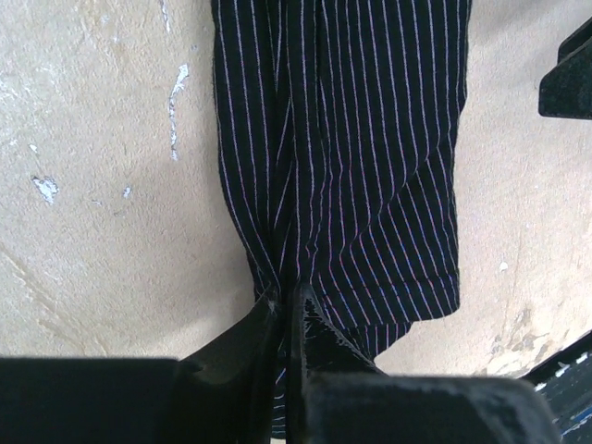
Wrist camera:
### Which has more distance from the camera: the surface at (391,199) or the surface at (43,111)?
The surface at (391,199)

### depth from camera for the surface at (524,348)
Approx. 0.244 m

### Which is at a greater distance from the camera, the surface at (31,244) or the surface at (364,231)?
The surface at (364,231)

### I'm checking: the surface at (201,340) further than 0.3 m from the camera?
No

